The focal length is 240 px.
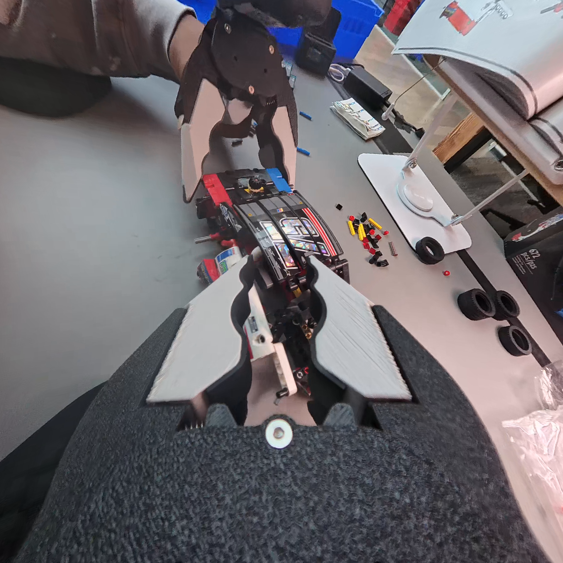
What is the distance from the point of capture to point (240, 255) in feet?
0.668

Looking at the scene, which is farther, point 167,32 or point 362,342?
point 167,32

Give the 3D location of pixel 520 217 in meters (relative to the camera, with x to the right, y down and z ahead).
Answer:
(2.347, -0.630, 2.324)

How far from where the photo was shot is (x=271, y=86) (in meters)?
0.232

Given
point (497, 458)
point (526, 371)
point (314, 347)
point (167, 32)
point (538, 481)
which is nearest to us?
point (497, 458)

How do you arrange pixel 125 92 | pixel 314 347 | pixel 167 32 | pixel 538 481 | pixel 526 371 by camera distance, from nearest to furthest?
pixel 314 347, pixel 167 32, pixel 538 481, pixel 125 92, pixel 526 371

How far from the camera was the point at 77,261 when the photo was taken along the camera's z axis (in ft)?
0.655

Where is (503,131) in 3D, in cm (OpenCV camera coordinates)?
(25.7, -17.4, 27.3)

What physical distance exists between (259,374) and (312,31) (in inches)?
26.60

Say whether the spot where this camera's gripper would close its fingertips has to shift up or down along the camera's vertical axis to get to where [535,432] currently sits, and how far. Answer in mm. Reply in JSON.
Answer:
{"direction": "down", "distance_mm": 177}

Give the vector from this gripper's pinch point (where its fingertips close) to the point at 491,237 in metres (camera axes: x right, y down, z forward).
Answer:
(0.420, -0.073, 0.320)

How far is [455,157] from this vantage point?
1.719m

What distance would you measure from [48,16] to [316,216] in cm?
30.7

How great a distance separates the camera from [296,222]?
0.694ft

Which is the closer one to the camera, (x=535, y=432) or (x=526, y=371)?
(x=535, y=432)

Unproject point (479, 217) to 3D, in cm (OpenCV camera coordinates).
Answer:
(41.5, -13.4, 49.5)

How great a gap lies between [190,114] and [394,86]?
360.2 centimetres

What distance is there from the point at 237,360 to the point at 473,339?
379mm

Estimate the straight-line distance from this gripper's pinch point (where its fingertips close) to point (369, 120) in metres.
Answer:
0.504

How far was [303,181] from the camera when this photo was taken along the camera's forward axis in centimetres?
34.9

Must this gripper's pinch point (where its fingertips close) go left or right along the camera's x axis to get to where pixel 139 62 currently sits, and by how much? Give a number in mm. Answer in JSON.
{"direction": "left", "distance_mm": 152}

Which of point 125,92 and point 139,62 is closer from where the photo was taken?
point 139,62

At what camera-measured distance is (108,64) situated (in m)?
0.255

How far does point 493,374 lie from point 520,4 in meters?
0.407

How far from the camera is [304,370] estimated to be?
7.76 inches

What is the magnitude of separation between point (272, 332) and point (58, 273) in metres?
0.180

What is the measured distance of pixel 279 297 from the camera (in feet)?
0.662
